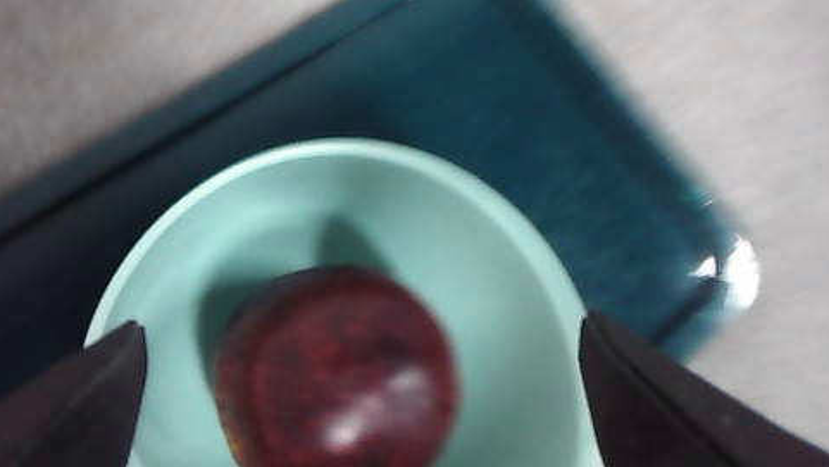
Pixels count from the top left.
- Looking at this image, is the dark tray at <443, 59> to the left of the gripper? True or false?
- False.
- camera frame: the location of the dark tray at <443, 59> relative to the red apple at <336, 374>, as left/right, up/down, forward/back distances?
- 1 inch right, 3 inches up, 3 inches forward.
